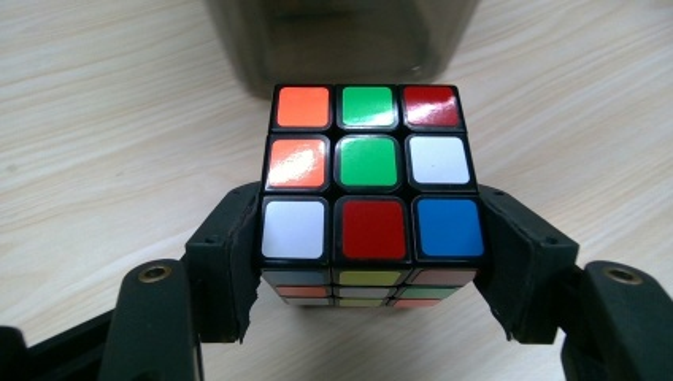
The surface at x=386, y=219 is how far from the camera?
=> 0.081 meters
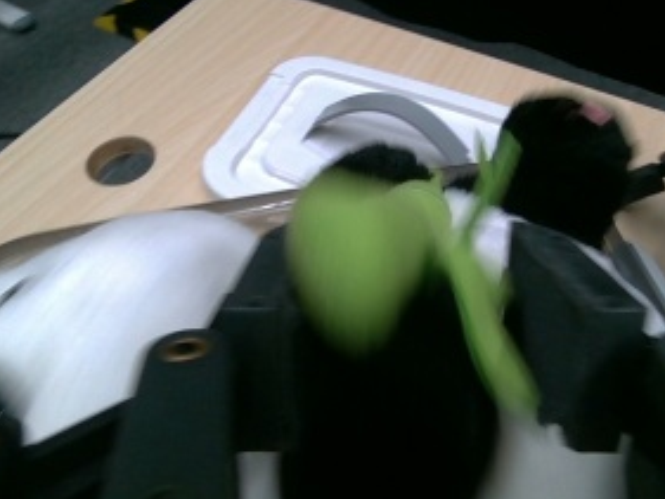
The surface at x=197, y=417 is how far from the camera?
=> 0.058 meters
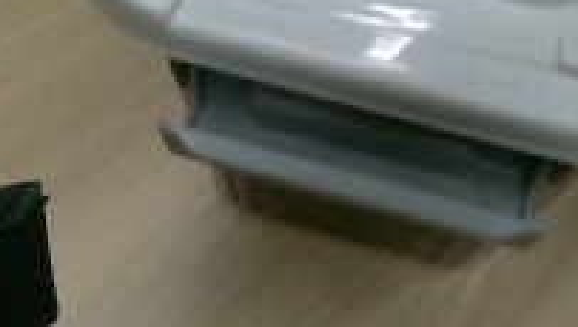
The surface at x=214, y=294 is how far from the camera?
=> 0.244 meters
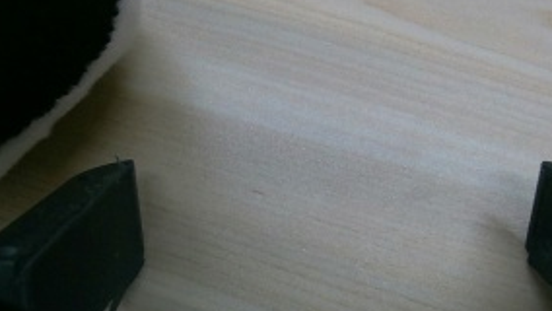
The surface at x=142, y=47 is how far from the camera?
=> 0.129 meters
